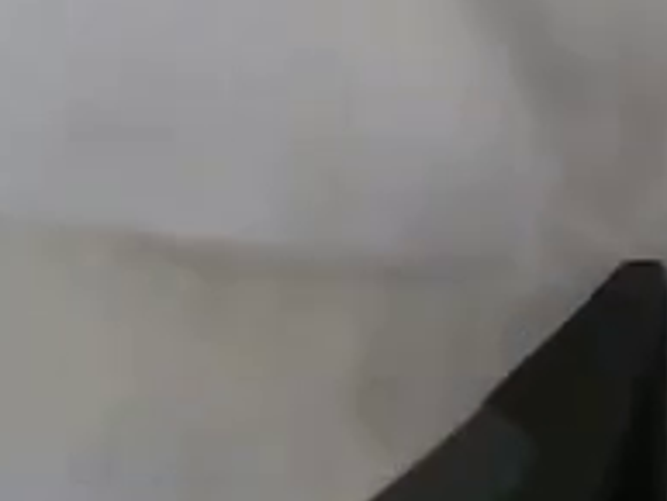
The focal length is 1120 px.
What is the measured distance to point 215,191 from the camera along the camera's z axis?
0.128m

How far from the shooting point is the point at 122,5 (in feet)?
0.393

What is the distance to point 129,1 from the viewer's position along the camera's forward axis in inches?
4.71

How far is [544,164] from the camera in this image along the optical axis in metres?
0.126

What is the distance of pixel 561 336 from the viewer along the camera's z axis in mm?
87

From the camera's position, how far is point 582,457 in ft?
0.223

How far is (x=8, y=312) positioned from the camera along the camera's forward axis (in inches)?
5.50

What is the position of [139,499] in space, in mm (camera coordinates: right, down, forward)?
(-22, 29, 149)

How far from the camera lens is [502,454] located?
69 mm

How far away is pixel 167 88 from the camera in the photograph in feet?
0.406
